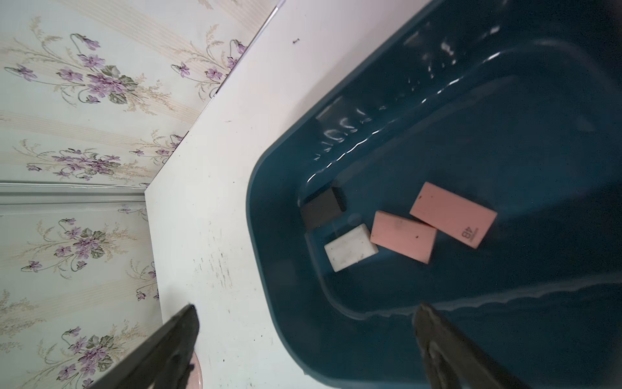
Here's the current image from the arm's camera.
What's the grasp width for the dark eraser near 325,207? 0.025 meters
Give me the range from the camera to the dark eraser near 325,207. 0.209 meters
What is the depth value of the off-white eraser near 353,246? 0.190 meters
